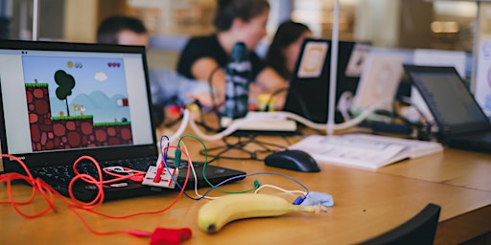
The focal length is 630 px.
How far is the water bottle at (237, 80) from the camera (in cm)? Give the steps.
Edge pixels: (239, 42), (235, 119)
True span ~ 27.1 cm
Apparent span = sqrt((239 - 235)**2 + (119 - 42)**2) = 77 px
Depth = focal length * true span / apparent span = 630 * 27.1 / 77 = 221.7 cm
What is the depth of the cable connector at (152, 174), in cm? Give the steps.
Edge pixels: (142, 180), (175, 184)
True span ~ 6.0 cm
Apparent span = sqrt((175 - 142)**2 + (184 - 180)**2) = 33 px
Depth = focal length * true span / apparent span = 630 * 6.0 / 33 = 114.5 cm
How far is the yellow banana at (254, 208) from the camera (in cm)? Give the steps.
Edge pixels: (202, 230), (324, 207)
True span ~ 19.7 cm
Apparent span = sqrt((324 - 202)**2 + (230 - 207)**2) = 124 px
Depth = focal length * true span / apparent span = 630 * 19.7 / 124 = 100.1 cm
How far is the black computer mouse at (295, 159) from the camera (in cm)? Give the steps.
Edge pixels: (263, 159), (320, 169)
True span ~ 13.2 cm
Apparent span = sqrt((320 - 263)**2 + (169 - 159)**2) = 58 px
Depth = focal length * true span / apparent span = 630 * 13.2 / 58 = 143.4 cm
